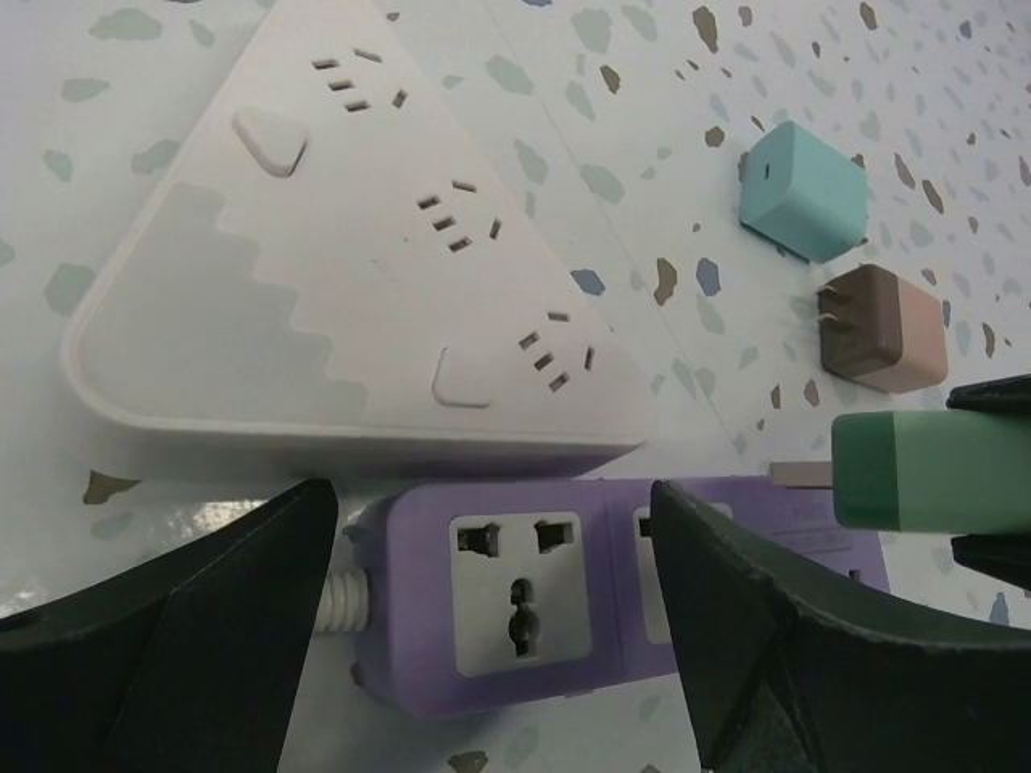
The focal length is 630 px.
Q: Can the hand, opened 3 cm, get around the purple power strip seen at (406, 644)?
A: No
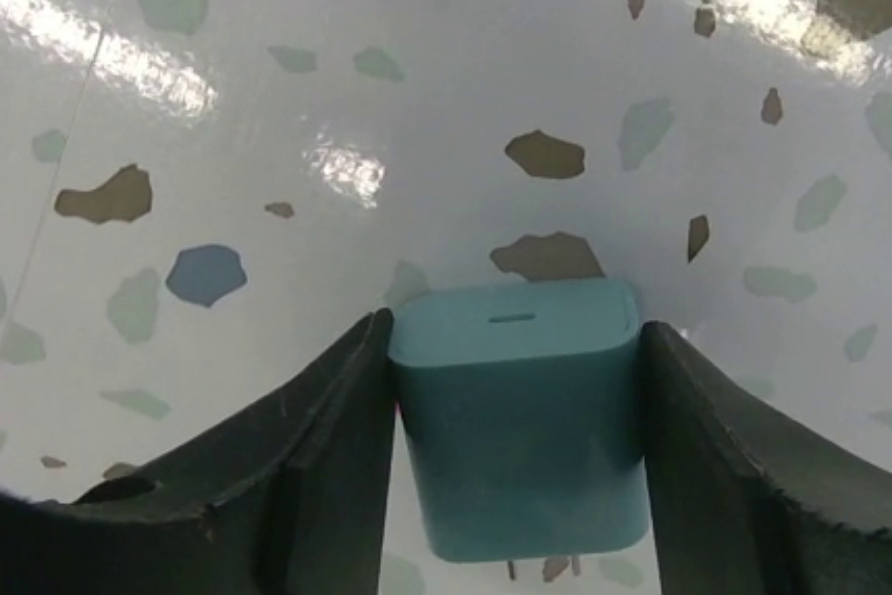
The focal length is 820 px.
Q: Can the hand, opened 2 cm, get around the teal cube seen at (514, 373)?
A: No
